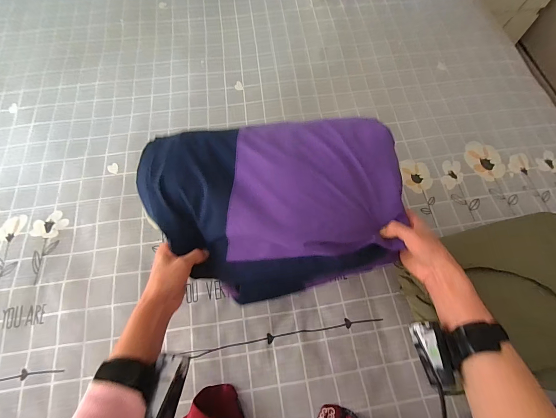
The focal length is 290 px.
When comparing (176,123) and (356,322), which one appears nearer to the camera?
(356,322)

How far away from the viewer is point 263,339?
0.535m

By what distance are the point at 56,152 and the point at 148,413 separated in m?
0.649

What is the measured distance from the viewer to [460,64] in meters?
0.829

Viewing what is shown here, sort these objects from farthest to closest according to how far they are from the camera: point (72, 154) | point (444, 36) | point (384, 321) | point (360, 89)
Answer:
point (444, 36) > point (360, 89) > point (72, 154) > point (384, 321)

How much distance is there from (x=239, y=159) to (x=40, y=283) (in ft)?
1.573

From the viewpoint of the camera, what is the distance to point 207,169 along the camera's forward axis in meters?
0.429

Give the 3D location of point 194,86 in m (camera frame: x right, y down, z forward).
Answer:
(-0.222, -0.323, 0.773)

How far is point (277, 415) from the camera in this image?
0.491 meters

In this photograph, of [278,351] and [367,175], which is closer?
[367,175]

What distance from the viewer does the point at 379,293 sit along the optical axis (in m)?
0.570

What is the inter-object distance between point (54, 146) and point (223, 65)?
18.50 inches

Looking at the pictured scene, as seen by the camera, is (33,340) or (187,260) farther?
(33,340)

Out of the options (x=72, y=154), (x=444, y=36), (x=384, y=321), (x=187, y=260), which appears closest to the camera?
(x=187, y=260)

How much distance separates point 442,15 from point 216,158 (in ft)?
3.014

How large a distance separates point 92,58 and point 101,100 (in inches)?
6.69

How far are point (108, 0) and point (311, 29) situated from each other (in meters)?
0.634

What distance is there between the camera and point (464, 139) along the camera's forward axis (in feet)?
2.380

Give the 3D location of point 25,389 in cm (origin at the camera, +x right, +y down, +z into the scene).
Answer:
(-42.7, 30.5, 49.5)

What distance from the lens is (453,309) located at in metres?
0.372

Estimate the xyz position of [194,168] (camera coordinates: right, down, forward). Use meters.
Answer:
(-0.122, -0.060, 0.427)

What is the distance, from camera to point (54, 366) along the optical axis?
513mm

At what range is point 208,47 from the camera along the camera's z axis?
837 mm
